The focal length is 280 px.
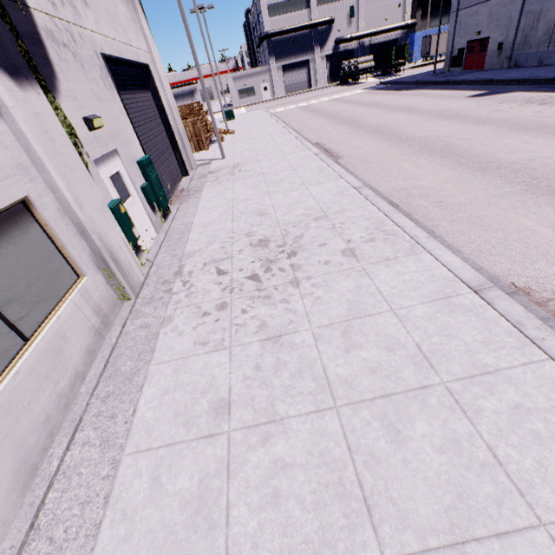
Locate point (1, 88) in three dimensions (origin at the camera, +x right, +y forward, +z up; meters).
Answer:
(-3.73, 3.75, 2.55)

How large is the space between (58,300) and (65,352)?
84 cm

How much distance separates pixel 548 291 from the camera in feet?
13.9

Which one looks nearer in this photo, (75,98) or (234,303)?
(234,303)

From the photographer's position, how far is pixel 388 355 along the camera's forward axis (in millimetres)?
3562

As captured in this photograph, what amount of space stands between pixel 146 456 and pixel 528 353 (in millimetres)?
4543

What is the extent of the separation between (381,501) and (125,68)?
13565 millimetres

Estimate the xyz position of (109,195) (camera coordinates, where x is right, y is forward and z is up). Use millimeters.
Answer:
(-3760, 6219, 1836)

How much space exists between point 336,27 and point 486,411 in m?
62.7

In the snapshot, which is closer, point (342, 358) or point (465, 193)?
point (342, 358)

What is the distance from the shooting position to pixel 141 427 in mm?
3402

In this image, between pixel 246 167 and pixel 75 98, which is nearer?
pixel 75 98

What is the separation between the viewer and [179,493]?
2.76m

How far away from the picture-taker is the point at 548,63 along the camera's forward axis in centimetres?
2070

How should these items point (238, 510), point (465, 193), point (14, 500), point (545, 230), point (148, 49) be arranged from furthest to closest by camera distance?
point (148, 49)
point (465, 193)
point (545, 230)
point (14, 500)
point (238, 510)

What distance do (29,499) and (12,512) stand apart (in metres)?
0.16

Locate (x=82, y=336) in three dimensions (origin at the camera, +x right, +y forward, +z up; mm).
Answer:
(-3132, 4465, -942)

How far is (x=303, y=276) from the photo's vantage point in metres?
5.28

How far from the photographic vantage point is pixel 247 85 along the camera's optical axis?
50.1 metres

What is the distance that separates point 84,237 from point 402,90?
3184cm

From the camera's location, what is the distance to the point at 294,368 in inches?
144

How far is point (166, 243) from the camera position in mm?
8055

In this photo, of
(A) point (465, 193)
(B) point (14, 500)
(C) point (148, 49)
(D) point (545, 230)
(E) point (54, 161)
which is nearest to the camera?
(B) point (14, 500)
